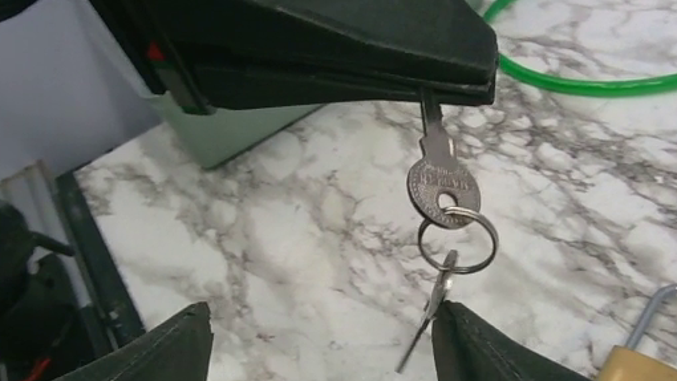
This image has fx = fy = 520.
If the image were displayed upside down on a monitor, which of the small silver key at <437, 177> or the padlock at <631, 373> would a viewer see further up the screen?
the padlock
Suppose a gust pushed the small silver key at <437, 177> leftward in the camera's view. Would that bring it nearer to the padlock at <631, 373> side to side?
no
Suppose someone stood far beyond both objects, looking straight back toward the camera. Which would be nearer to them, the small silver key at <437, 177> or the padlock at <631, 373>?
the padlock
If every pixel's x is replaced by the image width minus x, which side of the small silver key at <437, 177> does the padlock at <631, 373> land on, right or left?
left
